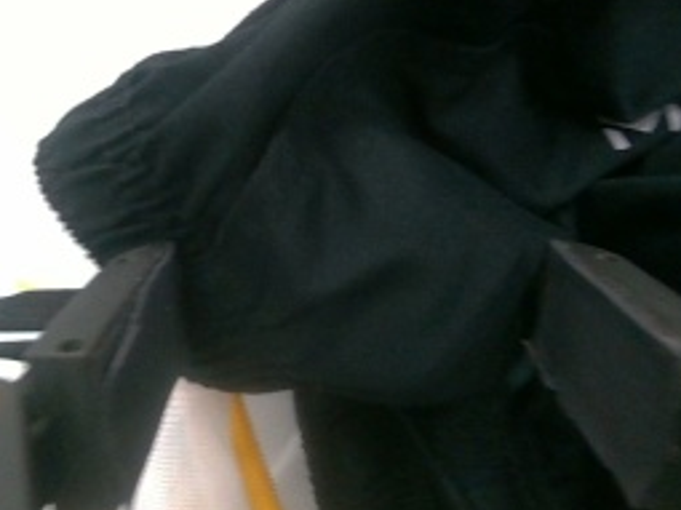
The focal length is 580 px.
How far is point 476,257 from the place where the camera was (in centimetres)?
11.0

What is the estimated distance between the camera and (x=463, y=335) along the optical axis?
109mm

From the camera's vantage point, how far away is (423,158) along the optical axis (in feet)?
0.385

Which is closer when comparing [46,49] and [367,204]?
[367,204]

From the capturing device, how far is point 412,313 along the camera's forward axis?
0.357ft

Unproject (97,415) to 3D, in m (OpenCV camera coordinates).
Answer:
(-0.029, 0.019, 0.069)

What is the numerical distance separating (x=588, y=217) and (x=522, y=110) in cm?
2.9

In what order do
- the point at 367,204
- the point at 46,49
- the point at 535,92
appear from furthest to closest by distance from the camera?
the point at 46,49 → the point at 535,92 → the point at 367,204

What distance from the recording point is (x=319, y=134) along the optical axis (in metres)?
0.112

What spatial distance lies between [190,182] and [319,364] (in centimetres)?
4.2

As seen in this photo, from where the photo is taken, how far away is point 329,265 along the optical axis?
0.349 feet

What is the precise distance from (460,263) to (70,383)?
0.070 meters

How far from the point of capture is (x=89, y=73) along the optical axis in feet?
0.859

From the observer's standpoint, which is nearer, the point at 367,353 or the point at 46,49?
the point at 367,353

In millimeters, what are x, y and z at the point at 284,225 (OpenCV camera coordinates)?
(-11, -5, 107)

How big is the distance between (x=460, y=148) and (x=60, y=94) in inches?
7.99

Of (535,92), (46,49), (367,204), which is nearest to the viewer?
(367,204)

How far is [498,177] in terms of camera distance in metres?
0.127

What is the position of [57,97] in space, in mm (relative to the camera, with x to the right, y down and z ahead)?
(-127, -71, 250)

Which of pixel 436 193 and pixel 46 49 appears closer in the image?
pixel 436 193

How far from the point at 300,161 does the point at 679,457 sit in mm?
75

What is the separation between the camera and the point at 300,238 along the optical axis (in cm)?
10.8

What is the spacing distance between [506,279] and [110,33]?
0.251 m
